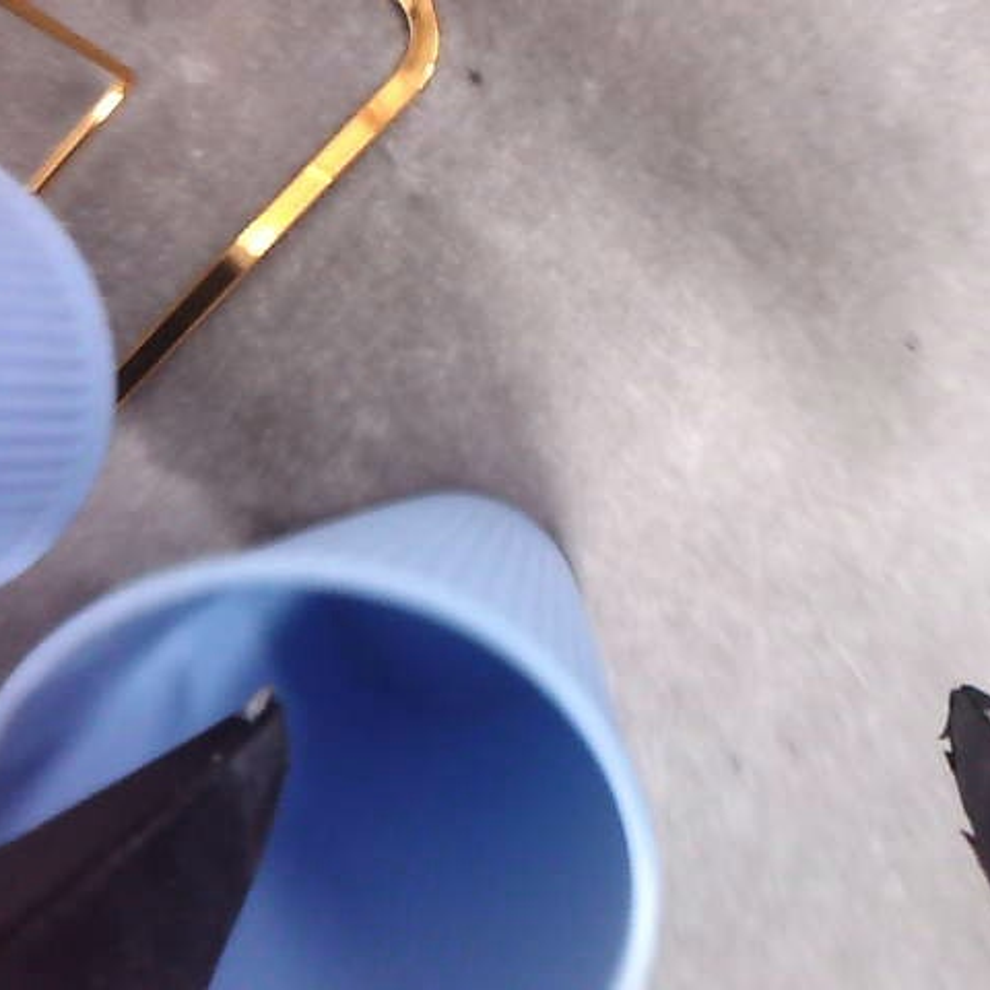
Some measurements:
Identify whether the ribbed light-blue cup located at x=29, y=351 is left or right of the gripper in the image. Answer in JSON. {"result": "left"}
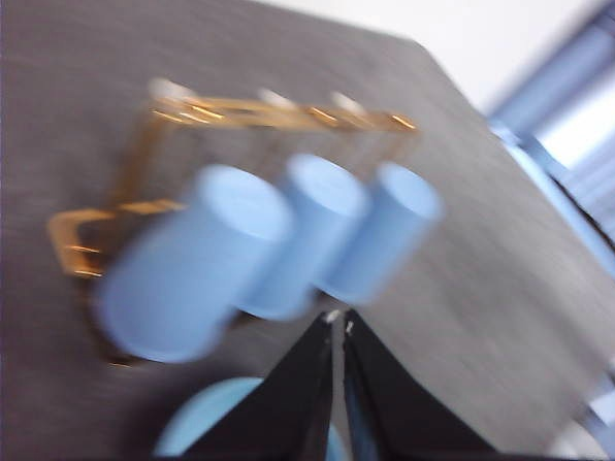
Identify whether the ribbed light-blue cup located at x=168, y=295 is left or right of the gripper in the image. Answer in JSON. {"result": "left"}
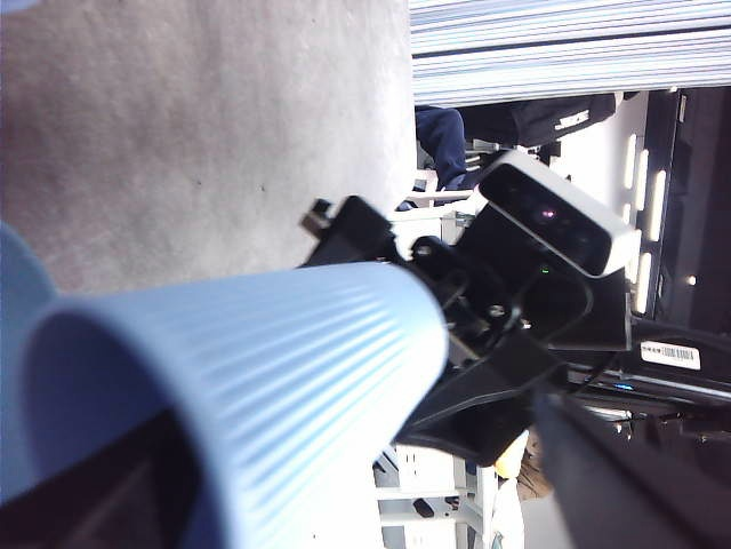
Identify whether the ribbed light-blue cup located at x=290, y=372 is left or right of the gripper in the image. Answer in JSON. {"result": "left"}
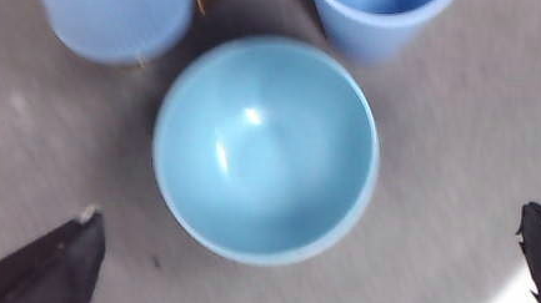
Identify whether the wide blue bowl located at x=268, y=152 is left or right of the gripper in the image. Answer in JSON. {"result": "left"}
